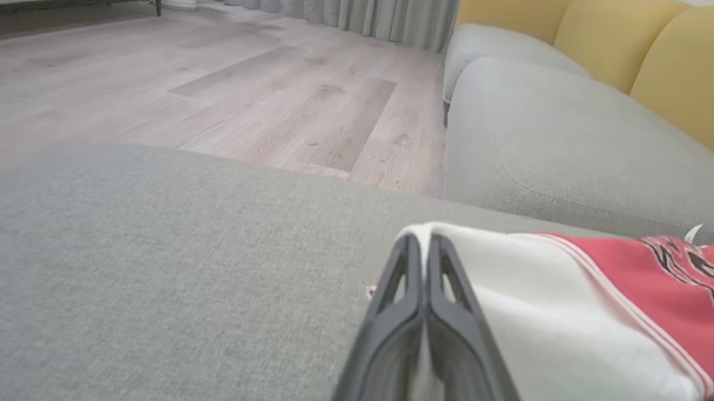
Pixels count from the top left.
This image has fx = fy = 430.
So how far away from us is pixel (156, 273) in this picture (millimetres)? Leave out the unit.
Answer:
252
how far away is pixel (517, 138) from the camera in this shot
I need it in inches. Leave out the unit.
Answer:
26.7
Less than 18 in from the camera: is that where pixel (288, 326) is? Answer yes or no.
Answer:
yes
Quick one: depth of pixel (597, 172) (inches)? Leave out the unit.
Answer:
22.6
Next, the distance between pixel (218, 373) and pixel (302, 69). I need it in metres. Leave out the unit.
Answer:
2.147
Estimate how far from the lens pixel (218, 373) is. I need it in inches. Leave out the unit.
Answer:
7.7
